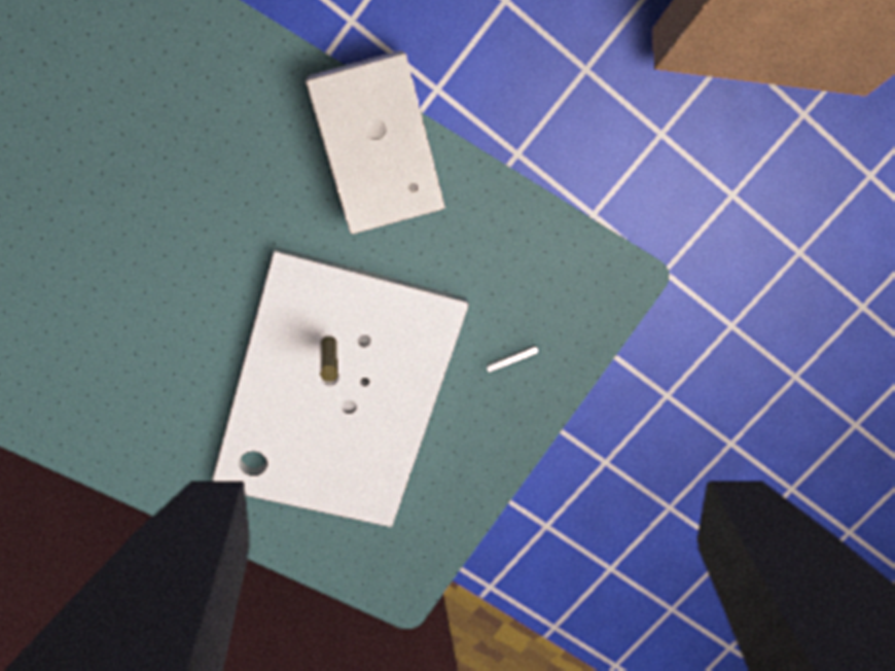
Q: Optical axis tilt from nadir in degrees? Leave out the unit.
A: 23
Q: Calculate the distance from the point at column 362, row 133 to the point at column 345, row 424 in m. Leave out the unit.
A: 0.170
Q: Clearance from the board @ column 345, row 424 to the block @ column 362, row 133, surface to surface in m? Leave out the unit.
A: 0.024
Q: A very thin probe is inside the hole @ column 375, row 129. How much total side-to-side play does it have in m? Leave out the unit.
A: 0.011
